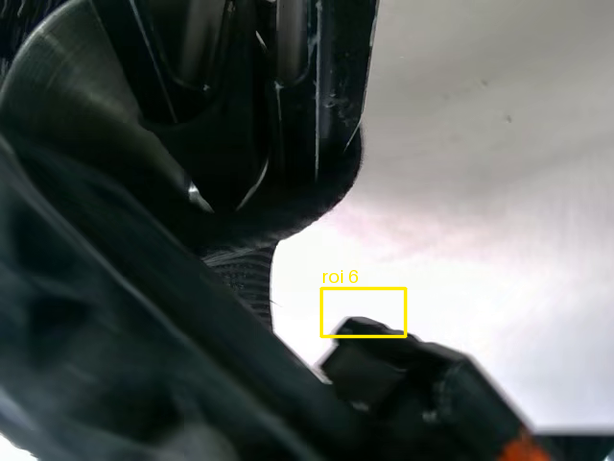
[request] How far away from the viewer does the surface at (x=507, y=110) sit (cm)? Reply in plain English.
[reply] Roughly 14.5 centimeters from the viewpoint.
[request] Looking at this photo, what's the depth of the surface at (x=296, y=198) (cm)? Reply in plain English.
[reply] The surface at (x=296, y=198) sits about 6.9 centimeters away.
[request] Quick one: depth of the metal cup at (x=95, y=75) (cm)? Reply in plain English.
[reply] Looks like 7.2 centimeters.
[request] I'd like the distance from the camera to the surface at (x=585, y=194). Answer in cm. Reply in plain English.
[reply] 18.0 centimeters or so.
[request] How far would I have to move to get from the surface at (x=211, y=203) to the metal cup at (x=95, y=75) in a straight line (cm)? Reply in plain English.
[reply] Best guess: 3.3 centimeters.
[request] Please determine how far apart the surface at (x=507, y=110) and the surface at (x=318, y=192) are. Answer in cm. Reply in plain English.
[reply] I'd say 11.3 centimeters.
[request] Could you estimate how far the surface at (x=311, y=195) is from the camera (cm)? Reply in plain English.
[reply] Its depth is about 6.9 centimeters.
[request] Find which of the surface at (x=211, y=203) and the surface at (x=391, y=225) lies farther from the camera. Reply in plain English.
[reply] My answer is the surface at (x=391, y=225).
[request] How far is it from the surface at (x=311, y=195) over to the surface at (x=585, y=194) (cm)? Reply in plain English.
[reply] 17.3 centimeters
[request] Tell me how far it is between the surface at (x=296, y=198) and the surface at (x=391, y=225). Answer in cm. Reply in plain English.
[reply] About 15.0 centimeters.
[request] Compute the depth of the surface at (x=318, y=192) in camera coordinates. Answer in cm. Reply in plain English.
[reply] Roughly 6.9 centimeters from the viewpoint.
